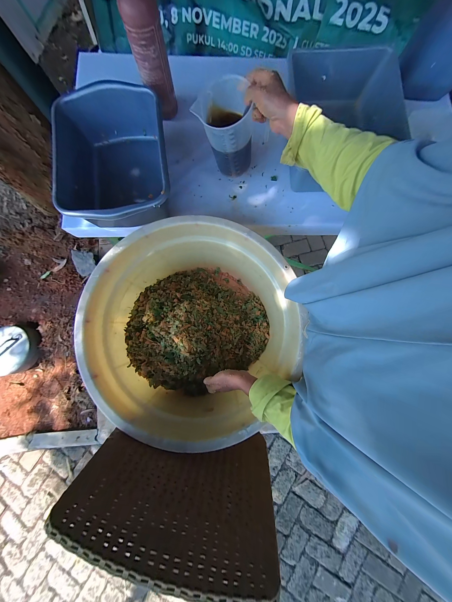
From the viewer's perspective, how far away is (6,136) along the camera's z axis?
83.3cm

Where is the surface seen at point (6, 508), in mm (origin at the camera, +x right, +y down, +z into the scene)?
(-1312, 1242, 1149)

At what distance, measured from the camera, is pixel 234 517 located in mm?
342

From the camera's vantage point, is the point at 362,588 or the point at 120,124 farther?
the point at 362,588

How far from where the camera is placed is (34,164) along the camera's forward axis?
0.952 metres

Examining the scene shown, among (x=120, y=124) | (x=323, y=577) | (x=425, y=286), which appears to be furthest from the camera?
(x=323, y=577)

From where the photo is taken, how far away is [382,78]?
519 mm

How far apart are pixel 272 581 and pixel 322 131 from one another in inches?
27.50

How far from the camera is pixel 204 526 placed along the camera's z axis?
1.060 feet

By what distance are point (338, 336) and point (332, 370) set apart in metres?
0.050

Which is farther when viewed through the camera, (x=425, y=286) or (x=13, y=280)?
(x=13, y=280)

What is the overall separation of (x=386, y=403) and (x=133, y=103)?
0.780m

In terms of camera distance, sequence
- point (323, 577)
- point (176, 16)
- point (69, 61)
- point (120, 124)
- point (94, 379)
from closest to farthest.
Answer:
point (94, 379), point (120, 124), point (176, 16), point (323, 577), point (69, 61)

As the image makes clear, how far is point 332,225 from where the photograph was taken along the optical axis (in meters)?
0.543

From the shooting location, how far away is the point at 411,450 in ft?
0.535

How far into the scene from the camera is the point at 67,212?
428mm

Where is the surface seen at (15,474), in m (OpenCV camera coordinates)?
(-1.296, 1.070, 1.184)

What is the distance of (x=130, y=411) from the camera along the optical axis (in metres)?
0.453

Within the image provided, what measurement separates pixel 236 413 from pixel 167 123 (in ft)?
2.760

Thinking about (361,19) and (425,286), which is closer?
(425,286)

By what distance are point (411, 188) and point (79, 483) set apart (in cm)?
63.7

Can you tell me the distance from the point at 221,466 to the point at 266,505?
0.108 metres

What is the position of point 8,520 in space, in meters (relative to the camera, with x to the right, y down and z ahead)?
(-1.289, 1.301, 1.139)
